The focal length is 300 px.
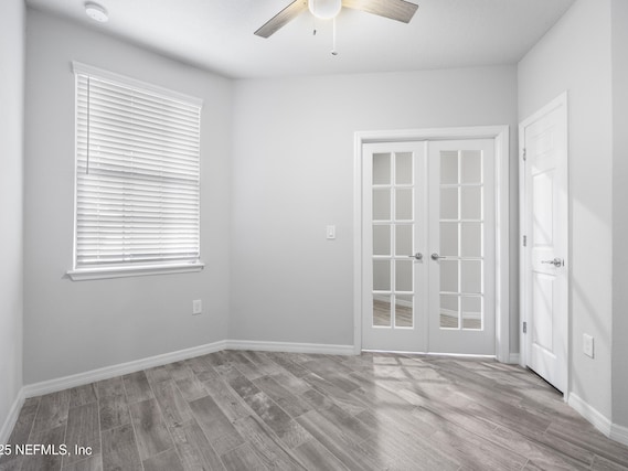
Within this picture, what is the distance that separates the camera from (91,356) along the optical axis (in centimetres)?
233

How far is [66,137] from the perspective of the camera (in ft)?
7.36

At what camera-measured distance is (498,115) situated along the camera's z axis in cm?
264

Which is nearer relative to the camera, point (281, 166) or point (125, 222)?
point (125, 222)

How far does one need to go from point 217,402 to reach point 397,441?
1174mm

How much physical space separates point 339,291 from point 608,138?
217 centimetres

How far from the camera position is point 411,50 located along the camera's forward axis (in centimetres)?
246

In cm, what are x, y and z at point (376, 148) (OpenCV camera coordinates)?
(61, -84, 287)

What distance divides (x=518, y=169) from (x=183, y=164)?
9.82ft

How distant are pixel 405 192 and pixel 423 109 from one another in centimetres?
77

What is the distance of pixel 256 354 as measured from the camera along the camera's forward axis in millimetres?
2870

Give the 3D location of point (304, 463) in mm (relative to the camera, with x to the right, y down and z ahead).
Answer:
(-45, 1100, 1455)

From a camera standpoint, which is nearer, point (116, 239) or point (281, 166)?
point (116, 239)

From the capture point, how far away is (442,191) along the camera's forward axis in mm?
2794

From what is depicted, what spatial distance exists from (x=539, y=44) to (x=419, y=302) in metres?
2.33

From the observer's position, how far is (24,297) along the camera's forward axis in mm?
2114

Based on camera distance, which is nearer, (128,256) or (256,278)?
(128,256)

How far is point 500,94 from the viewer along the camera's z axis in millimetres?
2643

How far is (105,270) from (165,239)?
0.49m

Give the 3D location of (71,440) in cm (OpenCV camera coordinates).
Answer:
(-131, 111, 168)

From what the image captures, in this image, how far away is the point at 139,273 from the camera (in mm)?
2548
